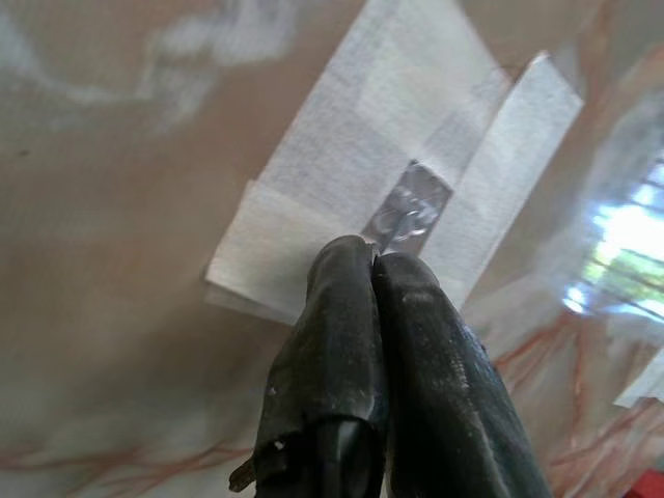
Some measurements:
(1) What's the camera's distance to the taped hook near 412,206 (m)?
Solution: about 0.115 meters
(2) From where the camera sits, does the spot at pixel 319,129 lie nearer than the spot at pixel 119,89? True or false?
Solution: false
(3) What's the distance to the spot at pixel 439,107 from the camera position (m)?
Solution: about 0.104 meters
(4) From the camera, how far is the spot at pixel 420,61 (m)?
Solution: about 0.096 meters
(5) Checking: how far is the taped hook near 412,206 from the spot at pixel 19,199 (m)?
Solution: about 0.088 meters
